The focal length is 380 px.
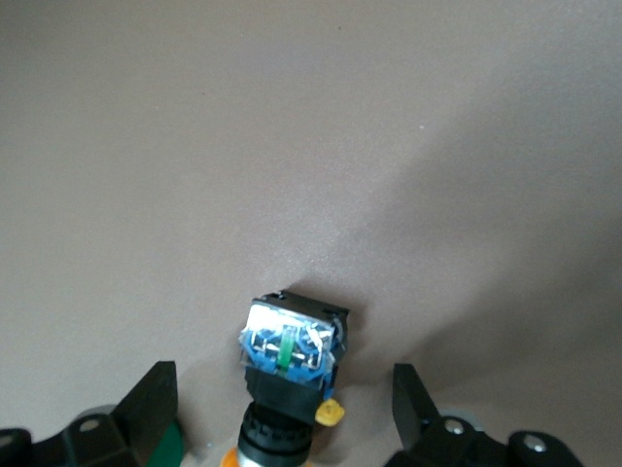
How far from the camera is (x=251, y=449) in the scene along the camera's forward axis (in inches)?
5.56

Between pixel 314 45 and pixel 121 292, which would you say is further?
pixel 121 292

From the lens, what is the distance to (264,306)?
0.460 ft

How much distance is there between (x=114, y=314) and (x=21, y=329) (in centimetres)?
7.2

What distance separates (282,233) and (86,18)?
15.9 centimetres

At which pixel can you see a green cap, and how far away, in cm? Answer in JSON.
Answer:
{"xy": [172, 445], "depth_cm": 17.8}

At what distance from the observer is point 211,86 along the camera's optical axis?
175mm

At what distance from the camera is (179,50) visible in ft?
0.592

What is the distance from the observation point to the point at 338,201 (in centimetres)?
15.8

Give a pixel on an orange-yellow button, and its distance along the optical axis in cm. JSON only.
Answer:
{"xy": [293, 365], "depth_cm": 13.7}

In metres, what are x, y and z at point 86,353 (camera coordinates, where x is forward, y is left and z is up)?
(0.206, 0.125, -0.065)

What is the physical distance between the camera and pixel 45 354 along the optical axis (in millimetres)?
216

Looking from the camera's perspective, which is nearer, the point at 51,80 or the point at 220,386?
the point at 220,386

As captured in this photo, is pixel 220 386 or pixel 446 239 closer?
pixel 446 239

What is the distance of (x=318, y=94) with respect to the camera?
15.9cm

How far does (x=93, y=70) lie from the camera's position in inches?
7.76

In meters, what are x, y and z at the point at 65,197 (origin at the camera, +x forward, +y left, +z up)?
(0.206, 0.137, 0.020)

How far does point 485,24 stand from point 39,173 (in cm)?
23.5

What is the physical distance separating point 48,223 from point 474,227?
22.2 centimetres
